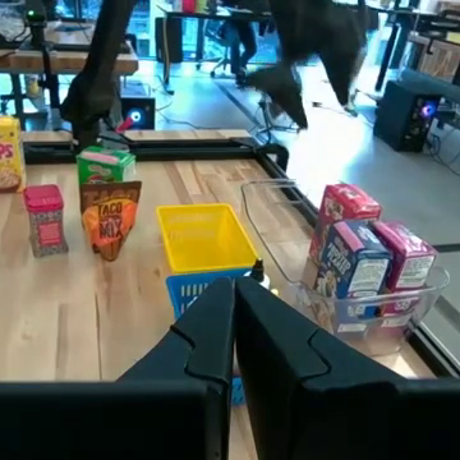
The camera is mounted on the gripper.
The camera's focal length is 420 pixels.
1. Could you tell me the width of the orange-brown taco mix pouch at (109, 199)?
0.068 m
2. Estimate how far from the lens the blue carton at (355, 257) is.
0.421 m
